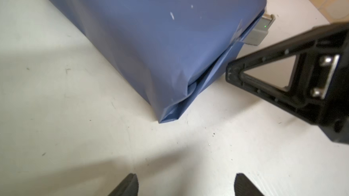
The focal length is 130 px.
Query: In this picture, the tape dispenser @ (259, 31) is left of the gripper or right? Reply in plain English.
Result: Relative to the end effector, the tape dispenser @ (259, 31) falls on the right.
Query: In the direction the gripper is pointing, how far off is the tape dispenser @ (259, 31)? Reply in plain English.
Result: The tape dispenser @ (259, 31) lies ahead of the gripper tips, along the gripper axis, by 18.2 cm.
